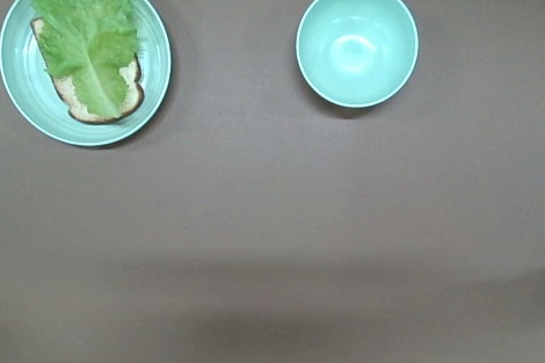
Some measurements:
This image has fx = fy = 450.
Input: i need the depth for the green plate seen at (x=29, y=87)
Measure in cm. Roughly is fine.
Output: Roughly 53cm
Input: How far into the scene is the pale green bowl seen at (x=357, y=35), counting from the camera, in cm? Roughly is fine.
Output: Roughly 53cm
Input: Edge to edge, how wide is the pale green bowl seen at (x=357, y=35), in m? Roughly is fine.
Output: Roughly 0.13m
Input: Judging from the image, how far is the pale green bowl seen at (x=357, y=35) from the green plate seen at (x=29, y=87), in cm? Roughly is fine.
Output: Roughly 40cm
